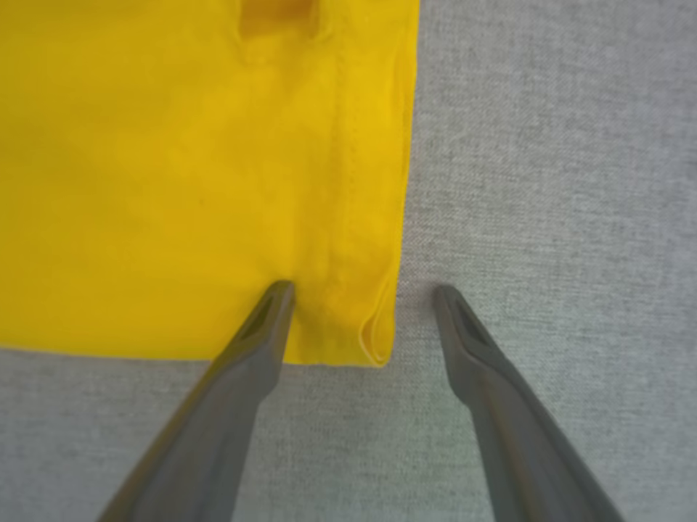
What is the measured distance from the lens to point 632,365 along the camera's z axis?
0.106 meters

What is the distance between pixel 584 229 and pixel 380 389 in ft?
0.242

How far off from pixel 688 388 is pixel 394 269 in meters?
0.103

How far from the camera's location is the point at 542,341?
104 mm

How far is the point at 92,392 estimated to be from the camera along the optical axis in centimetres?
10.0

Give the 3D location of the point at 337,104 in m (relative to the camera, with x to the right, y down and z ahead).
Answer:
(-0.002, -0.038, 0.087)

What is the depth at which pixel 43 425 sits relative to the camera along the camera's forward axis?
10.1 cm

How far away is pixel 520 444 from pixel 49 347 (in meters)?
0.117

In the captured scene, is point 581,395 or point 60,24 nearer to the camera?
point 60,24

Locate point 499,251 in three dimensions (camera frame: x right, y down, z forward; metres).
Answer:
(0.042, -0.003, 0.100)

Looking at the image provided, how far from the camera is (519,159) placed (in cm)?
9.8

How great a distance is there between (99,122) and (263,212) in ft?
0.153

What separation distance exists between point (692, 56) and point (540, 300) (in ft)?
0.279

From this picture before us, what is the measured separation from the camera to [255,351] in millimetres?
76

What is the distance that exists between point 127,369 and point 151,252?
1.35 inches

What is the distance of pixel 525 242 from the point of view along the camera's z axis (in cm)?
10.0

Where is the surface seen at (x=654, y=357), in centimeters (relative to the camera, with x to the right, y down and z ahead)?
(9.3, 3.0, 10.7)

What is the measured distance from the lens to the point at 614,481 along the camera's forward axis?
0.112m

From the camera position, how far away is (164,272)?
0.093 meters

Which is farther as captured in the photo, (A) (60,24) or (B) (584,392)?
(B) (584,392)
